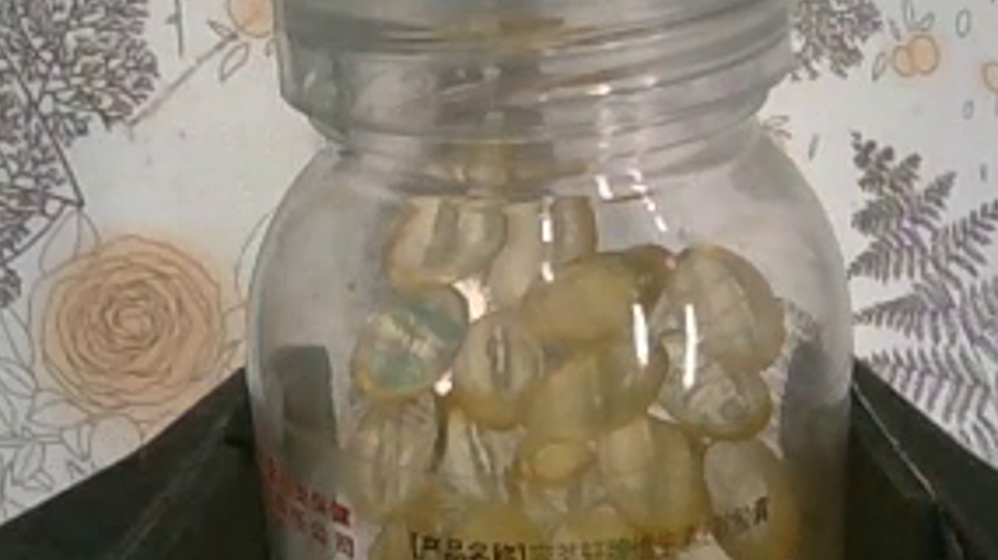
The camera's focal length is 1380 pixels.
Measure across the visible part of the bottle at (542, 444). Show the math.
Physical size ≈ 4.6 cm
Edges: (260, 444), (842, 444)
Size in the image = 842 − 260 = 582 px
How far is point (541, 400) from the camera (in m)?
0.095
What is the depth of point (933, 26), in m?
0.390
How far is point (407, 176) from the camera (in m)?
0.097
